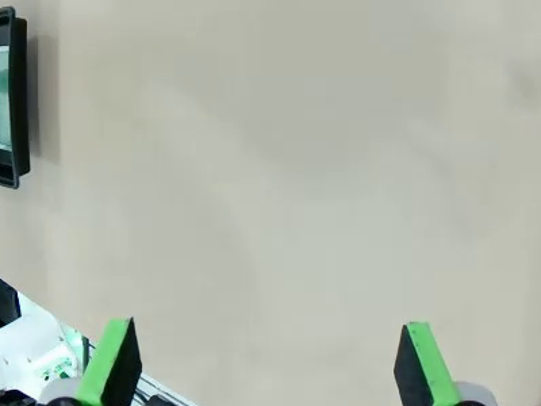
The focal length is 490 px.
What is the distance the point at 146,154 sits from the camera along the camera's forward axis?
40.2 cm

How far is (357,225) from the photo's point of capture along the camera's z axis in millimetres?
306

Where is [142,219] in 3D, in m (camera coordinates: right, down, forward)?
(-0.114, 0.015, 0.423)

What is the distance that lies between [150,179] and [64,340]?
58.1 centimetres

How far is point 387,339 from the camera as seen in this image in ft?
1.018

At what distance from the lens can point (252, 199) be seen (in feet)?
1.144

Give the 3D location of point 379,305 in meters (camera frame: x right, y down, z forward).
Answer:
(0.072, 0.067, 0.309)

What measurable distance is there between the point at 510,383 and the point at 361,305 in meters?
0.113

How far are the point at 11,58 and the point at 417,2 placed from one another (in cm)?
40.2

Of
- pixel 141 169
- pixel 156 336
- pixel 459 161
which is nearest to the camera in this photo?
pixel 459 161

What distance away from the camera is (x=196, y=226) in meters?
0.386

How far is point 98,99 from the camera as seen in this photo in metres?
0.425

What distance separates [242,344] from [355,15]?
26.7 centimetres

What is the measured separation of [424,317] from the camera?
29.2 cm

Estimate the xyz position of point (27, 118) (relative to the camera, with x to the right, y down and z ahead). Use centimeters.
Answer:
(-27.0, -9.4, 48.6)

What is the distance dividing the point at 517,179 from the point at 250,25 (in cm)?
19.9

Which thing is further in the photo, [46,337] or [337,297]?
[46,337]

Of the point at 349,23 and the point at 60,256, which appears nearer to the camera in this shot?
the point at 349,23

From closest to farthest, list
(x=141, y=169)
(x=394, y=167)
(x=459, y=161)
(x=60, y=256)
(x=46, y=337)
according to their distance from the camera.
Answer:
1. (x=459, y=161)
2. (x=394, y=167)
3. (x=141, y=169)
4. (x=60, y=256)
5. (x=46, y=337)

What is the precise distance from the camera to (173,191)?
1.286ft

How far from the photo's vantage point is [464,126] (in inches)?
10.00

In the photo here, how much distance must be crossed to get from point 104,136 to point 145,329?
193mm

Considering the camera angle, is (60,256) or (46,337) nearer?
(60,256)
